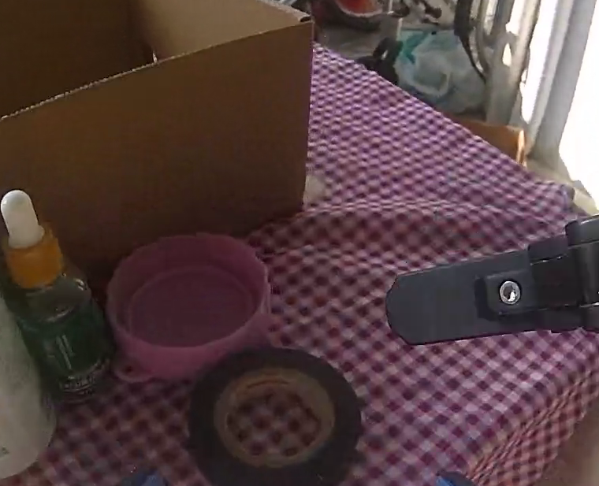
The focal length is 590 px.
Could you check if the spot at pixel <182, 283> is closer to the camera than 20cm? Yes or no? no
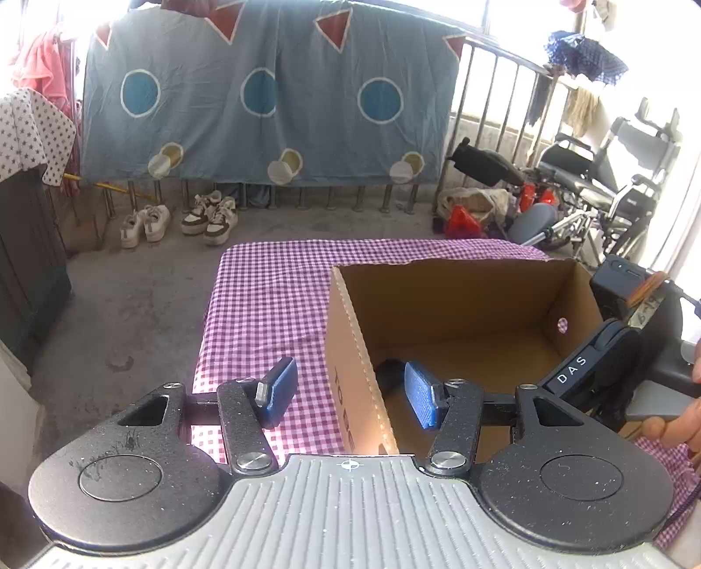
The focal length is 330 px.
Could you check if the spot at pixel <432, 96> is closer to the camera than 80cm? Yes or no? no
